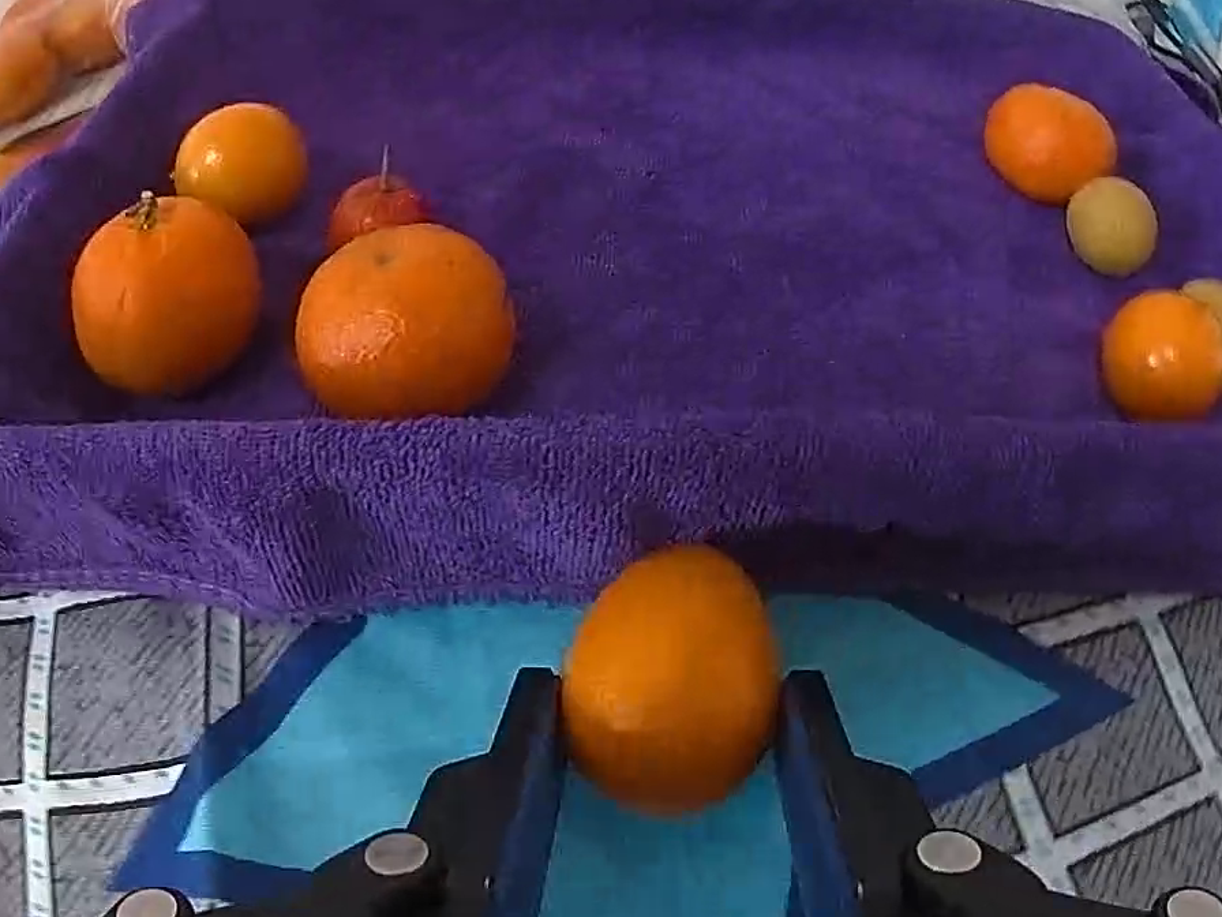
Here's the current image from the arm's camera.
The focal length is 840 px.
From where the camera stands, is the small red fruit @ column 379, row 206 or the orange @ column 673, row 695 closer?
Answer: the orange
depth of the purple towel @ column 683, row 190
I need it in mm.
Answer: 205 millimetres
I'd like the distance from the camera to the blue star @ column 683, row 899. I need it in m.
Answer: 0.114 metres
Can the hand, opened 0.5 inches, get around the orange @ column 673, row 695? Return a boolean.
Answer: false
